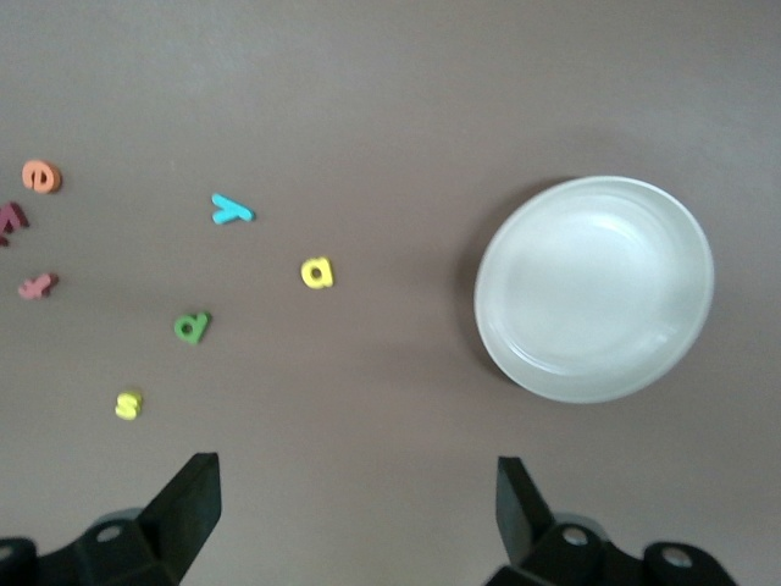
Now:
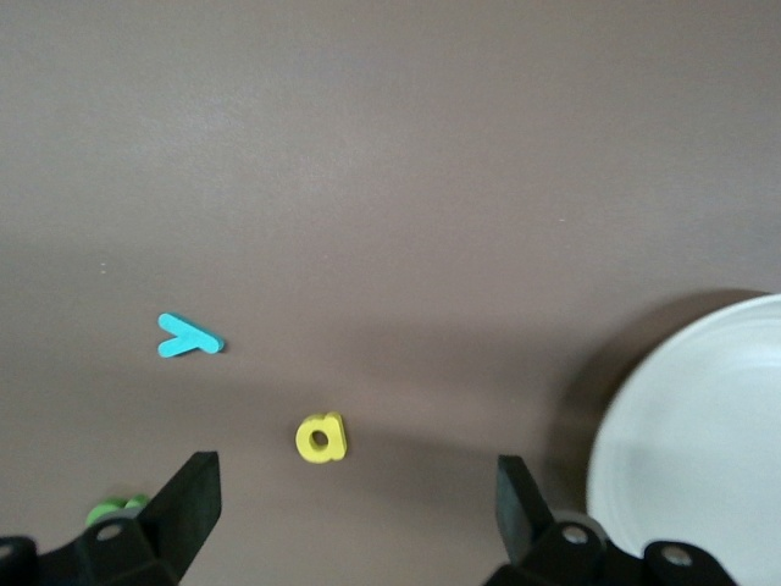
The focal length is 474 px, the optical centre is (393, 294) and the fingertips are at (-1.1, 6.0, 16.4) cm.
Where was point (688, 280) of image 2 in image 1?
[545, 169]
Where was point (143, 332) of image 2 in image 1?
[202, 207]
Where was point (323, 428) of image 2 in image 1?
[319, 266]
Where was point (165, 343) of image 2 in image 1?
[216, 214]
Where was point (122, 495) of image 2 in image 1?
[193, 311]
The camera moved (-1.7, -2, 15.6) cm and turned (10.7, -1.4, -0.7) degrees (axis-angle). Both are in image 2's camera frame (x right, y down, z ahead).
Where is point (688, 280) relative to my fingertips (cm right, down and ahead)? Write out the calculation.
In image 1: (545, 169)
Lens distortion: small
Without the rotation = (545, 169) rotated by (-10.7, 1.4, 0.7) degrees = (554, 261)
Parallax in x = 554 − 688 = -134 px
Pixels from centre = 554 − 393 = 161 px
Depth = (focal length × move right − pixels from centre × move ahead) / parallax = (474 × (-1.7) − 161 × 15.6) / (-134) = (-805.8 − 2511.6) / (-134) = -3317.4 / (-134) = 24.8 cm
Right of the camera ≈ 15.6 cm
Down from the camera ≈ -0.8 cm
From the fingertips = (right, down, depth) − fingertips = (15.6, -0.8, 24.8) − (-1.1, 6.0, 16.4) = (16.7, -6.8, 8.4) cm
Would closing now pinch that exact spot? no
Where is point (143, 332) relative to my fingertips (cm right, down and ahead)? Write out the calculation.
In image 1: (202, 207)
Lens distortion: small
Without the rotation = (202, 207) rotated by (-10.7, 1.4, 0.7) degrees = (219, 295)
Parallax in x = 219 − 143 = 76 px
Pixels from centre = 219 − 393 = -174 px
Depth = (focal length × move right − pixels from centre × move ahead) / parallax = (474 × (-1.7) − (-174) × 15.6) / 76 = (-805.8 − (-2714.4)) / 76 = 1908.6 / 76 = 25.1 cm
Right of the camera = (x − centre x) × depth / focal length = (143 − 393) × 25.1 / 474 = -13.2 cm
Down from the camera = (y − centre y) × depth / focal length = (332 − 294) × 25.1 / 474 = 2.0 cm
From the fingertips = (right, down, depth) − fingertips = (-13.2, 2.0, 25.1) − (-1.1, 6.0, 16.4) = (-12.1, -4.0, 8.7) cm
Would closing now pinch that exact spot? no
